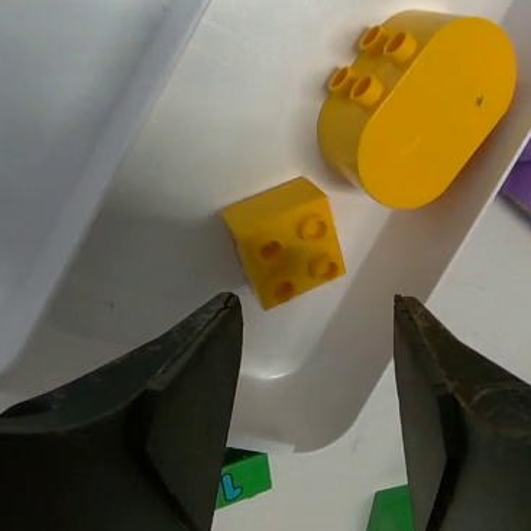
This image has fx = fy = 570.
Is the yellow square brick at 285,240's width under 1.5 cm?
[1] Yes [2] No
[2]
